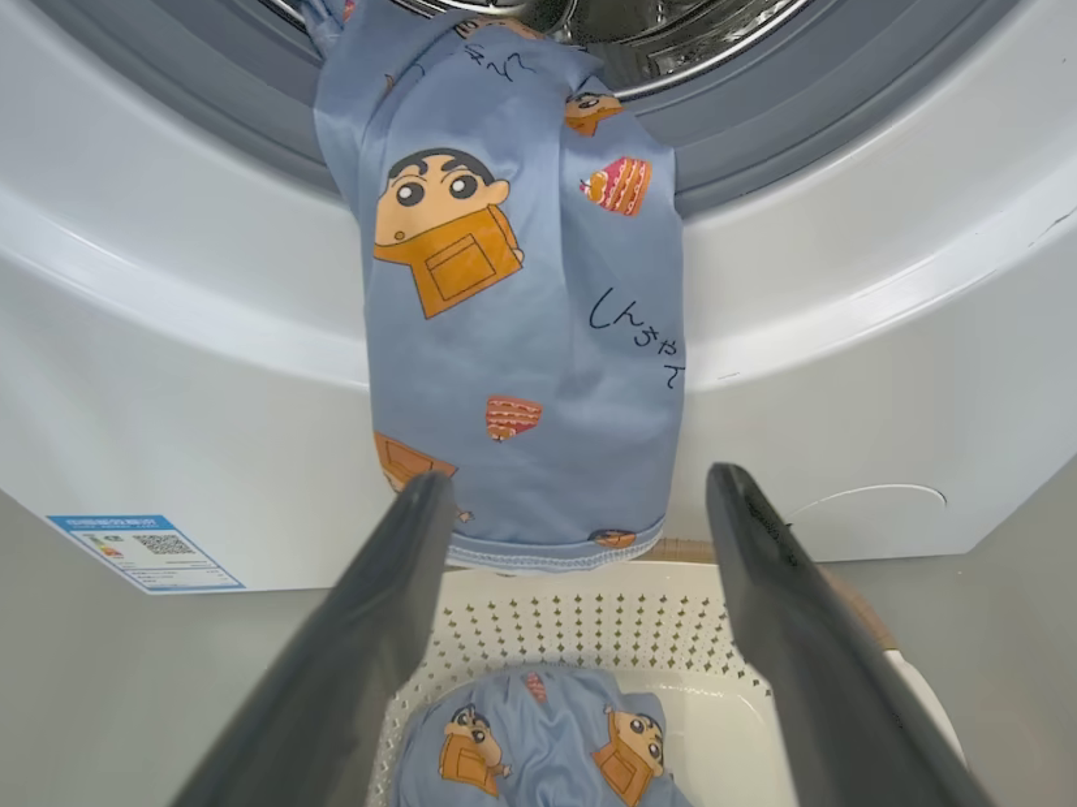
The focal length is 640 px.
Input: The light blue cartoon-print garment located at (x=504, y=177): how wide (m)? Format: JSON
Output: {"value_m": 0.105}
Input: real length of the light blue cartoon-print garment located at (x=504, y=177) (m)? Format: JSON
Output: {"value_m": 0.228}
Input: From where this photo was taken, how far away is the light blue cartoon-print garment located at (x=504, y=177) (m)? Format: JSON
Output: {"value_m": 0.199}
